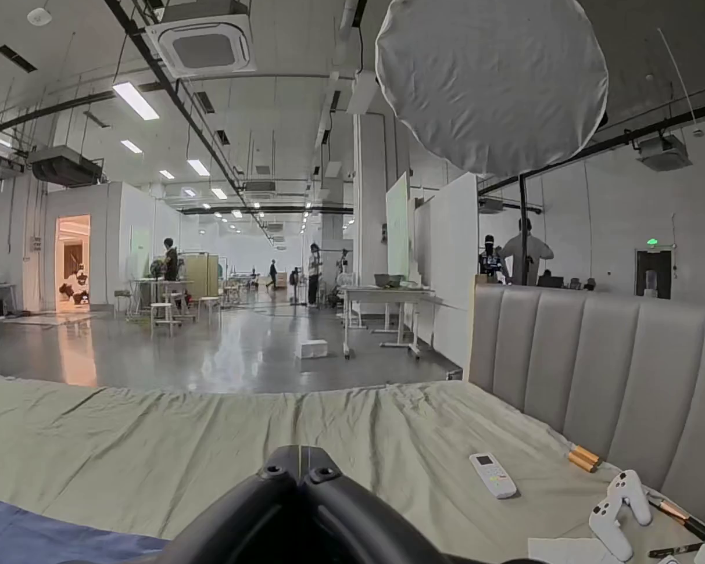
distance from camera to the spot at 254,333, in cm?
451 centimetres
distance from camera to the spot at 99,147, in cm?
561 centimetres
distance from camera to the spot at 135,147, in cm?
635 centimetres
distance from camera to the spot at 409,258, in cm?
397 centimetres
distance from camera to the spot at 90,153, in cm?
542 centimetres
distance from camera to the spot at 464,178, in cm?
286 centimetres
